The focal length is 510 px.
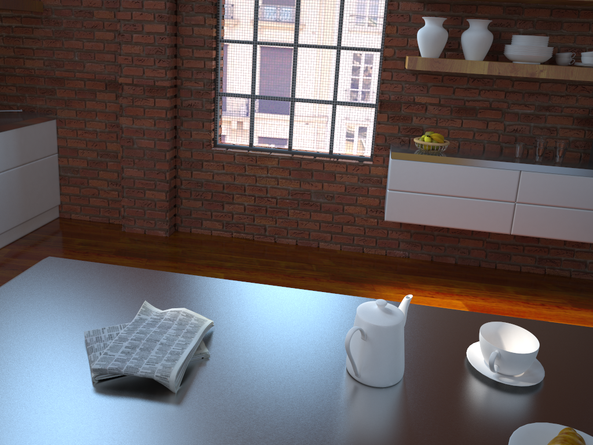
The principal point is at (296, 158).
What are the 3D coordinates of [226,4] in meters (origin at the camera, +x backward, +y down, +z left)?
(-6.95, -2.09, 0.95)

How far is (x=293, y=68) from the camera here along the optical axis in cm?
373

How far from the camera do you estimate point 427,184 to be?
333 cm

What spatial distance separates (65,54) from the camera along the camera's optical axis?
390 cm

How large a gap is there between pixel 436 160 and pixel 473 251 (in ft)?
2.91

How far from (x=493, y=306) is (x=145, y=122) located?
270 centimetres

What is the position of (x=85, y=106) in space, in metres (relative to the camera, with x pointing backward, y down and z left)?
(-3.98, -0.41, 1.64)

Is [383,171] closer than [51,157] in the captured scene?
Yes

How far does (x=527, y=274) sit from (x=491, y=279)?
0.32m

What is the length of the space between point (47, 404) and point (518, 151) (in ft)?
10.2

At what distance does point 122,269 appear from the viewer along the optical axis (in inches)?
55.5

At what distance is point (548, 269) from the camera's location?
3673 mm

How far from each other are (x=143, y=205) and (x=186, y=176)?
40 centimetres

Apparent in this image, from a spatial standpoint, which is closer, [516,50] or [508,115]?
[516,50]

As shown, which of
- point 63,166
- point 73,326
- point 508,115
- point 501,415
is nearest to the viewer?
point 501,415

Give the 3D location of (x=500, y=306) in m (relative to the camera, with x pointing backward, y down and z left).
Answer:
(-3.18, 0.92, -1.27)

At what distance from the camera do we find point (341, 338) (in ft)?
3.76

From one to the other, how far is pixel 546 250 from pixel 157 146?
2922 mm

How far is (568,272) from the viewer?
3.65 metres

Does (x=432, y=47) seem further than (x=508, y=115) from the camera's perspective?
No

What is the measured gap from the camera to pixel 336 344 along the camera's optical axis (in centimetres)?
112

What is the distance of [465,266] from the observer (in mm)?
3729

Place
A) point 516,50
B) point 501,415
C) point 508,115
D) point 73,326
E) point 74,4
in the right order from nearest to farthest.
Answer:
point 501,415, point 73,326, point 516,50, point 508,115, point 74,4
